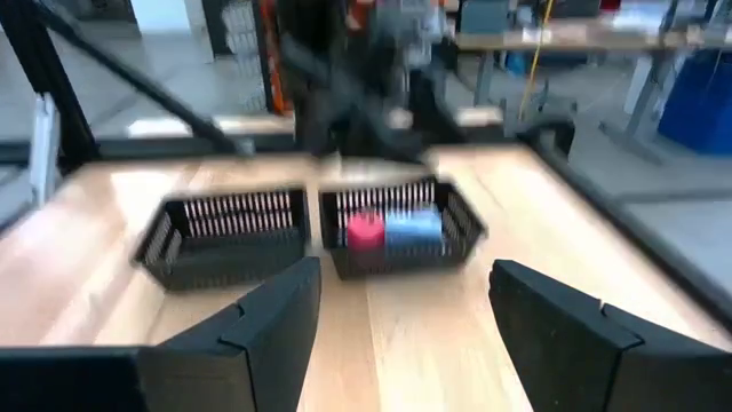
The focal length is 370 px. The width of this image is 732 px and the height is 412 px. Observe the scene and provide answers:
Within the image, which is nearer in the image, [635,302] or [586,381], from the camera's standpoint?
[586,381]

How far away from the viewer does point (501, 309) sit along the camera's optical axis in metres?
0.096

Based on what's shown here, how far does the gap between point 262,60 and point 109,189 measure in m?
2.177

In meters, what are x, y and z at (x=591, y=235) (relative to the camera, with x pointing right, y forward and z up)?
(0.256, 0.419, -0.031)

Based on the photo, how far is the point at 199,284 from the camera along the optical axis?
0.338 metres

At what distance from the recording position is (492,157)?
584mm

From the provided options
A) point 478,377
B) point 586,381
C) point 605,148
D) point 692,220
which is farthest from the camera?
point 605,148

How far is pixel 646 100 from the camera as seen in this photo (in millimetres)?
2434

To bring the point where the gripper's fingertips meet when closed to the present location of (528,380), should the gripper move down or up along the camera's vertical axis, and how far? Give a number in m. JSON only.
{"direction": "down", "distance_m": 0.021}

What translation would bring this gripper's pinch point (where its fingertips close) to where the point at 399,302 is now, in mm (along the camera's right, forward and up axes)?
(18, 228, -68)

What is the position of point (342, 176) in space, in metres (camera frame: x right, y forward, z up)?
(-0.037, 0.531, 0.045)

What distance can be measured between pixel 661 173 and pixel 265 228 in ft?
8.769

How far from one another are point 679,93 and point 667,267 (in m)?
2.905

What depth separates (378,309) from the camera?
0.329m

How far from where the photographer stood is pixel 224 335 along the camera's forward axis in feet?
0.200

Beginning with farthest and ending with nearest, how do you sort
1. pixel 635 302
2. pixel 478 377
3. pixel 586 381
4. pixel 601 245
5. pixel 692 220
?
pixel 692 220 → pixel 601 245 → pixel 635 302 → pixel 478 377 → pixel 586 381

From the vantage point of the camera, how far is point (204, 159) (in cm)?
58.0

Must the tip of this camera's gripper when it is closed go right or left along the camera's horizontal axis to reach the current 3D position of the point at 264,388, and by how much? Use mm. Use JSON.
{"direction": "left", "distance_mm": 29}

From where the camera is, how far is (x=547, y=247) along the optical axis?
40.0 centimetres

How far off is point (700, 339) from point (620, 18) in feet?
8.847

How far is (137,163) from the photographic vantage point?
0.570m

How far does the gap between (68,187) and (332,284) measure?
0.431 m

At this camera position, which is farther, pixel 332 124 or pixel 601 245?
pixel 601 245

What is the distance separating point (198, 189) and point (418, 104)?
12.82 inches

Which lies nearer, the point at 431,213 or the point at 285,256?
the point at 285,256

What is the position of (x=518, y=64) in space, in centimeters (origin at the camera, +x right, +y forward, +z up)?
(137.4, 334.9, 131.1)

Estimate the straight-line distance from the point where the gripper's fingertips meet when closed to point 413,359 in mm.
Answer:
206
